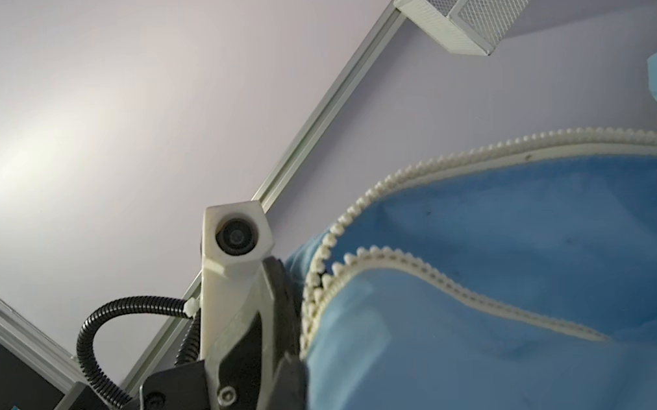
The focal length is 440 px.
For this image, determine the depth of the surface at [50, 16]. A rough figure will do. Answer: 60 cm
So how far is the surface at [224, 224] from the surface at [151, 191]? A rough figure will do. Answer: 48 cm
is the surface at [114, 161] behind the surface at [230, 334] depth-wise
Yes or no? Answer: yes
